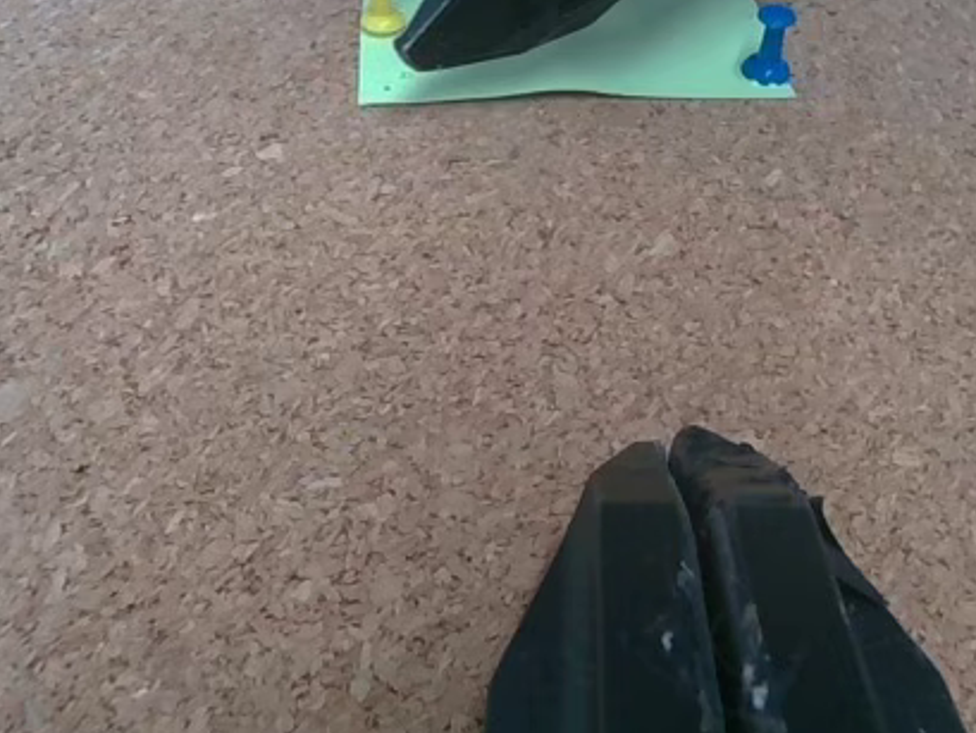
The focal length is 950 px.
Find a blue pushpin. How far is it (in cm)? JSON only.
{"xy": [771, 44], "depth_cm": 16.0}
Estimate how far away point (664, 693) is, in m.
0.061
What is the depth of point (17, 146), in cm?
13.7
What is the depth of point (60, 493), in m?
0.100
